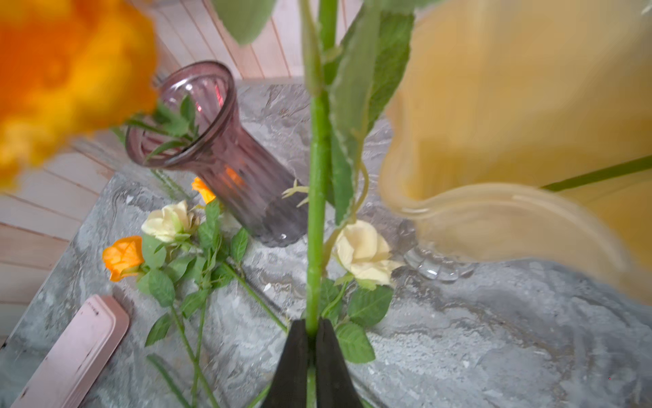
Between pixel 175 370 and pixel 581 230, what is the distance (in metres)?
0.421

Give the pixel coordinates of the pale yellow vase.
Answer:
(511, 123)

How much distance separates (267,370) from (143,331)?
216 mm

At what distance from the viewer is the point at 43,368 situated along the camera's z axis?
339 millimetres

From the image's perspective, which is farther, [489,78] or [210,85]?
[210,85]

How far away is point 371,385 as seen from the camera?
0.807ft

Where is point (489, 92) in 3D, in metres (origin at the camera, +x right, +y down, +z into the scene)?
(0.110, -0.063, 0.141)

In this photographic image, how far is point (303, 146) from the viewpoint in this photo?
1.342 feet

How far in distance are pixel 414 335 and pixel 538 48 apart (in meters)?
0.252

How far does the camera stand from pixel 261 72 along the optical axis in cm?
53.3

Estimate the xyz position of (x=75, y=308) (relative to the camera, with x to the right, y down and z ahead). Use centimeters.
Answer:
(-42.8, 18.2, 41.0)

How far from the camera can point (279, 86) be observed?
1.636ft

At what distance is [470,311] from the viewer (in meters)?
0.247

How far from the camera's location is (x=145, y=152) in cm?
16.2

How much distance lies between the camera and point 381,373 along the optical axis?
24.8cm

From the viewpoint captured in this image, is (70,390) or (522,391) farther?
(70,390)

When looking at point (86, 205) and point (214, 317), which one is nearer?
point (214, 317)

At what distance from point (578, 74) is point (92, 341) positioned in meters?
0.573
